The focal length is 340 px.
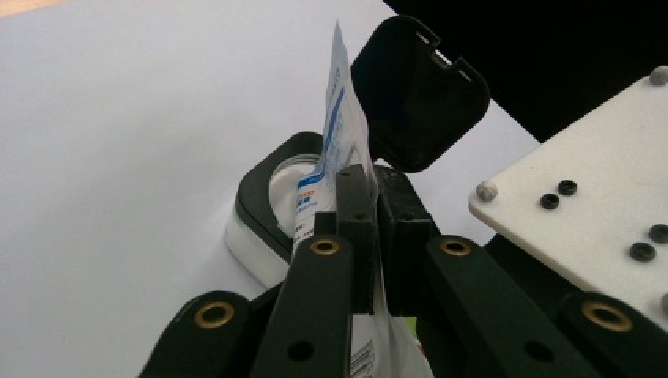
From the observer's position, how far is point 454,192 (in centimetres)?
35.3

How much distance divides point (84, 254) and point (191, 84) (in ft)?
0.521

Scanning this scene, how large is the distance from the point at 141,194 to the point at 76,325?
8.7 centimetres

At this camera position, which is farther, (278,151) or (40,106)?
(40,106)

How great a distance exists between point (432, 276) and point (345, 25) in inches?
15.75

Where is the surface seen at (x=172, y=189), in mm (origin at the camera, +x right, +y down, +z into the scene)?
(-117, 0, 248)

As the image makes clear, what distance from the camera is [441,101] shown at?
0.182m

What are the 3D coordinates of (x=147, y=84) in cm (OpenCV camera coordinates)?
(-15.3, -8.6, 27.9)

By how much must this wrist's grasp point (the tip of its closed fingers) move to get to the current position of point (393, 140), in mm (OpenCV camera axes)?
(26, -31, 96)

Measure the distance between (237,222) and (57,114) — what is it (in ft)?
0.545

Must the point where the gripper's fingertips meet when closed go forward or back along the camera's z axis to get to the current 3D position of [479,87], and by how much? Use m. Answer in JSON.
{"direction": "forward", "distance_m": 0.059}

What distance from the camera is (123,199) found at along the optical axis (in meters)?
0.233

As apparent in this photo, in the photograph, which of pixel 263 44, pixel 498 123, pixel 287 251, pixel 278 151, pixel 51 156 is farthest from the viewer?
pixel 498 123

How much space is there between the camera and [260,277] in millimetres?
234

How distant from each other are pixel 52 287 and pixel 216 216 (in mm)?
101

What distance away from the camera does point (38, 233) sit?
0.677ft

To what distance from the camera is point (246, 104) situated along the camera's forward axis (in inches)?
12.03

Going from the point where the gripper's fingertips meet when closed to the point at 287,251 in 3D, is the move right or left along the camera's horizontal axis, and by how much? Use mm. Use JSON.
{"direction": "left", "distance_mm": 34}

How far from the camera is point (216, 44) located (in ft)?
1.062

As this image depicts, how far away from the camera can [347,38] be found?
40.0cm

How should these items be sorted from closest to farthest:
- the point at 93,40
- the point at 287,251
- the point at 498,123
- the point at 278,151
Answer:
the point at 287,251 → the point at 278,151 → the point at 93,40 → the point at 498,123

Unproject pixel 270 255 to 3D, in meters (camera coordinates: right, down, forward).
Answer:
(-0.036, 0.038, 0.194)

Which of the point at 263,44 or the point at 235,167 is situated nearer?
the point at 235,167

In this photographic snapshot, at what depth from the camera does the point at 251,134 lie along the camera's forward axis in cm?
29.4

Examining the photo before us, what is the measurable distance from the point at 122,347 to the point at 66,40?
240mm

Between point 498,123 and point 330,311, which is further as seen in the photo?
point 498,123

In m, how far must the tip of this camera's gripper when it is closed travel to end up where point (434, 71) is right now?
0.100
